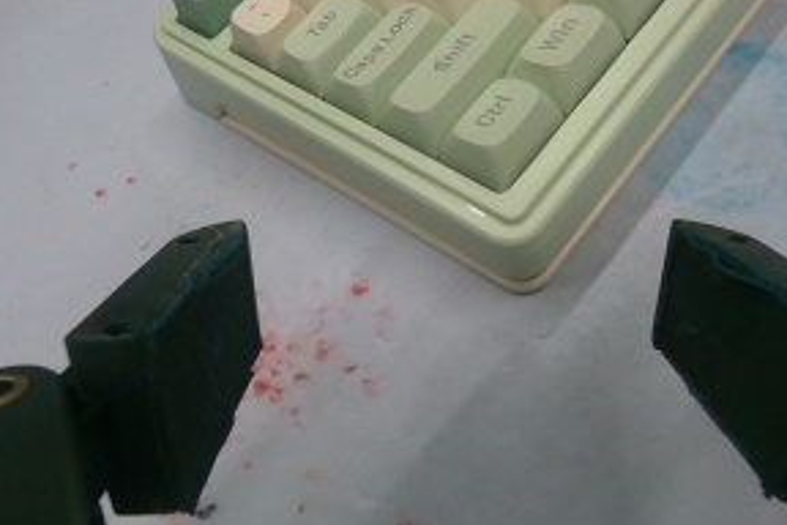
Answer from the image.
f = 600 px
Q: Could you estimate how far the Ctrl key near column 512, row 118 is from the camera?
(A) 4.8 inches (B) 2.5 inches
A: (A)
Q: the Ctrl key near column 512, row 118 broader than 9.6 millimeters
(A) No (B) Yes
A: (B)
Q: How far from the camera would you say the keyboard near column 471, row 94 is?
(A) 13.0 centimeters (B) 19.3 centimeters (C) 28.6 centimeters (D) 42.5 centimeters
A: (A)
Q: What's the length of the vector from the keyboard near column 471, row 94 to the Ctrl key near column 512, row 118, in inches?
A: 0.6 inches
